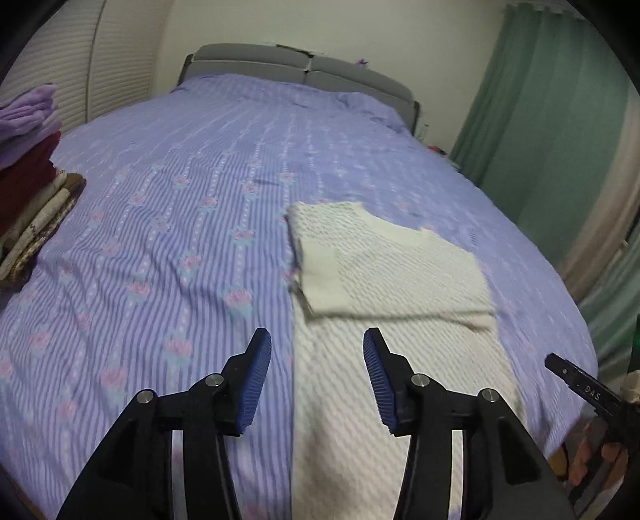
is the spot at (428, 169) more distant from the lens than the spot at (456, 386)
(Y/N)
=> Y
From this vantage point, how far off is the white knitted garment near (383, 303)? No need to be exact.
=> 9 inches
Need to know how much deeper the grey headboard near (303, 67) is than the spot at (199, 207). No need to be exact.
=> 42 inches
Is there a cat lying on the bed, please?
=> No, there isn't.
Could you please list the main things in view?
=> Bed, headboard, knitted garment, folded fabric stack, curtains, black grippers
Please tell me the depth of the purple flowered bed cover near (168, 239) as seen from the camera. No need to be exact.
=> 8 inches
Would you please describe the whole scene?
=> A bed with a purple striped, flowered cover and a grey headboard fills most of the view. A cream knitted garment lies partly folded on it, with a stack of folded fabrics to the left and green curtains to the right. Two black gripper jaws reach in from the bottom edge, and another black device is partly visible at the right.
